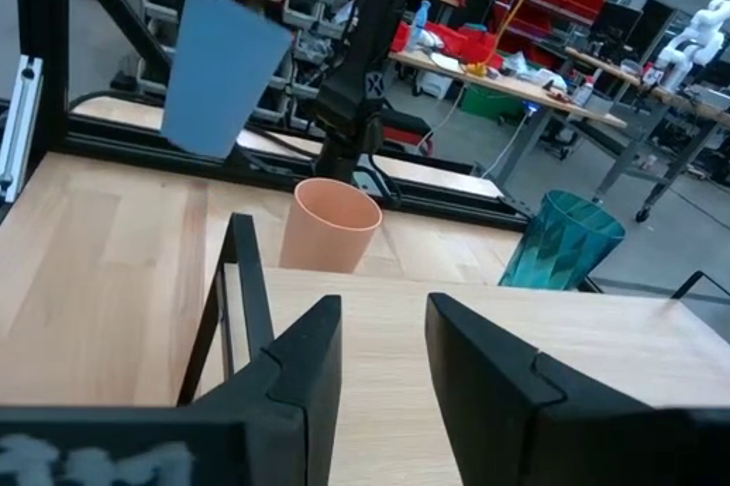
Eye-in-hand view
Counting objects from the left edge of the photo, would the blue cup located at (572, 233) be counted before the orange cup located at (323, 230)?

no

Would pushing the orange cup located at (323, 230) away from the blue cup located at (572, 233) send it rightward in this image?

no

